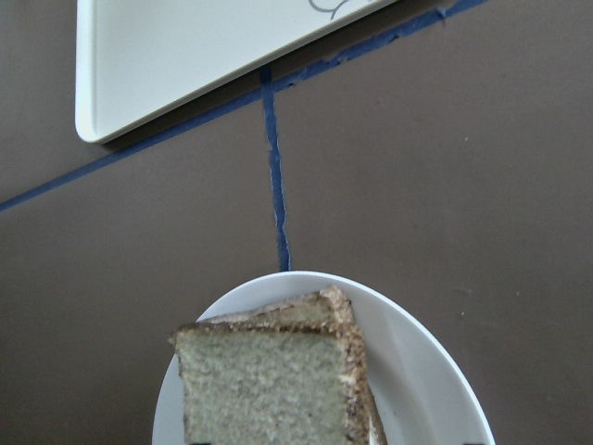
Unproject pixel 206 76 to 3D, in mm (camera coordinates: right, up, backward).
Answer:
(-74, 117, -348)

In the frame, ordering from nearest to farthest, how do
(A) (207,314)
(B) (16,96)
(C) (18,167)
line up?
1. (A) (207,314)
2. (C) (18,167)
3. (B) (16,96)

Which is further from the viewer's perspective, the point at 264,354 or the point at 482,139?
the point at 482,139

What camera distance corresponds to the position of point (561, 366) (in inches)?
7.89

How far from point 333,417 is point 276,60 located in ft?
0.809

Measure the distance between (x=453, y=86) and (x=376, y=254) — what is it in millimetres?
108

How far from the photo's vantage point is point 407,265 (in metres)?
0.244

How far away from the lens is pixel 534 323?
20.9 cm

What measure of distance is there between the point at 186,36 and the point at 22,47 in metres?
0.278

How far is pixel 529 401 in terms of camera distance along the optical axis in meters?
0.204

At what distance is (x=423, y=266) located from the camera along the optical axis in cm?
23.9

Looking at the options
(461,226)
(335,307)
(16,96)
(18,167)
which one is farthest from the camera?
(16,96)

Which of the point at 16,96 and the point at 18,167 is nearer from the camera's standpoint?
the point at 18,167

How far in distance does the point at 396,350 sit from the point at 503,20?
19.4 cm

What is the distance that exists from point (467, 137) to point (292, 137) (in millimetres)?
115

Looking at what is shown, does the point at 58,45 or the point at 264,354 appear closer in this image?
the point at 264,354

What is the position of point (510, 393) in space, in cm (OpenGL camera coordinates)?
(10.3, -8.4, -20.8)

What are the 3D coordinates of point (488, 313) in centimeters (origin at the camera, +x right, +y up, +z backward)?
(9.8, -4.7, -21.9)

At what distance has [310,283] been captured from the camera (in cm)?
23.4

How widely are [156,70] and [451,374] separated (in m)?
0.339

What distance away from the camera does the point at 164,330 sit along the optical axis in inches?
12.56

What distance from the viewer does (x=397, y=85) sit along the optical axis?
0.876 ft

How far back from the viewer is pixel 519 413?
205 mm
